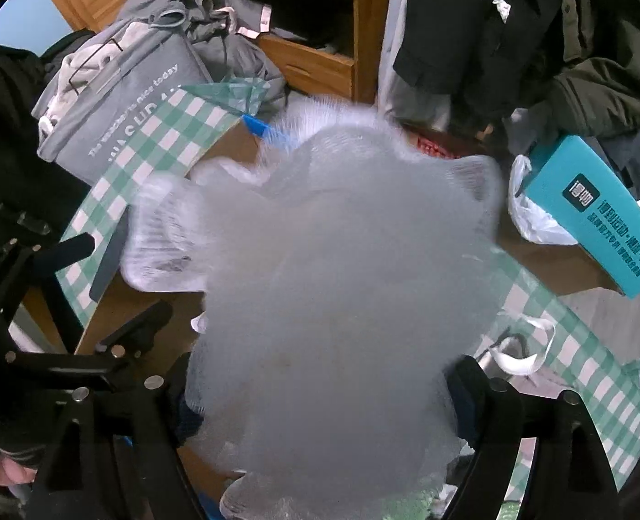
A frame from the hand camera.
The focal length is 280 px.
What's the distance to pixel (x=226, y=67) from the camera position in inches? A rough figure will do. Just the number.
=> 29
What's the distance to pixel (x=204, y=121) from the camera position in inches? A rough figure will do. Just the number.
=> 16
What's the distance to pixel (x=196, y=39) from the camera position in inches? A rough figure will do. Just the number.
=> 26
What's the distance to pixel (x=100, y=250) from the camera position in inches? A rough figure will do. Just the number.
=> 15
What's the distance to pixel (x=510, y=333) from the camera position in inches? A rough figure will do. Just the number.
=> 11
